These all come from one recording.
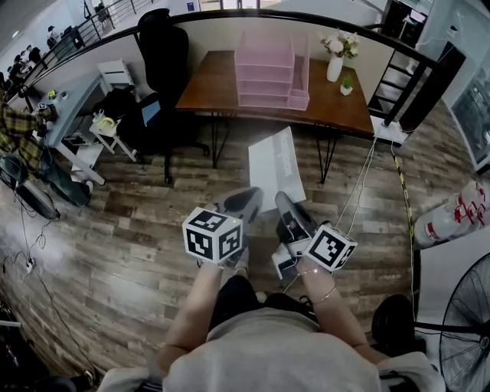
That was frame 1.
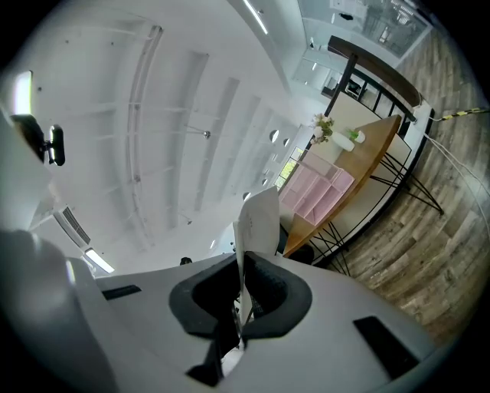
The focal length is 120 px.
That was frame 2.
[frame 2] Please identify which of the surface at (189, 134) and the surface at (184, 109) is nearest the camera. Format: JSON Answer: {"value": "surface at (184, 109)"}
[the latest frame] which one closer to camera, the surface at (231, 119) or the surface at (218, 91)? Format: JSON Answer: {"value": "surface at (218, 91)"}
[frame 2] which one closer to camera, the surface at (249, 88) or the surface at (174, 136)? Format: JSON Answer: {"value": "surface at (174, 136)"}
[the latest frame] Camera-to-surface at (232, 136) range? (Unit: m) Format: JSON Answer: {"value_m": 4.11}
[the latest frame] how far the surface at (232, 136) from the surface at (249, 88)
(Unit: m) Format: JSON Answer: {"value_m": 1.77}
